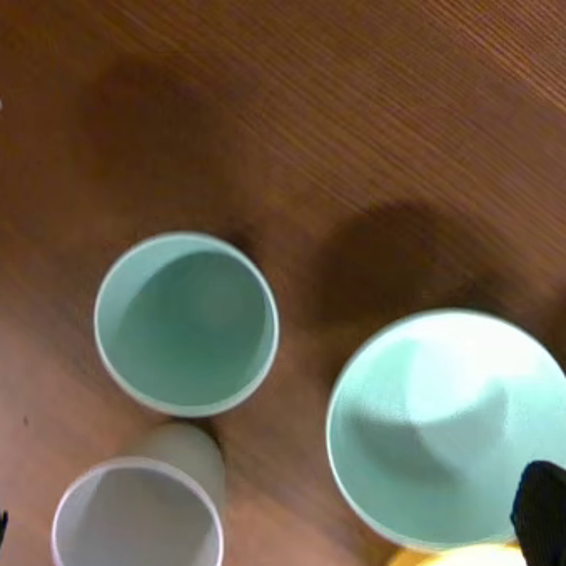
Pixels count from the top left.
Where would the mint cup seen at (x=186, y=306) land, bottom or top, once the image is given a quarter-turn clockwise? top
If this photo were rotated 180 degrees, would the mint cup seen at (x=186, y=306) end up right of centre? yes
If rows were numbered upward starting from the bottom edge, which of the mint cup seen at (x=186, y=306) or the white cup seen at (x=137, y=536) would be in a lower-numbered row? the white cup
